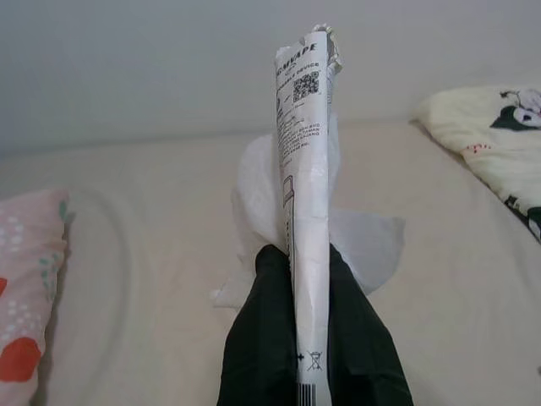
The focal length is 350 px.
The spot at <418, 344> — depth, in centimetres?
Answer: 45.5 cm
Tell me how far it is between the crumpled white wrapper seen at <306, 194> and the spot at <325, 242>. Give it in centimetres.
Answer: 1.5 cm
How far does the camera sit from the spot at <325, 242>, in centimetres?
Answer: 8.0 cm
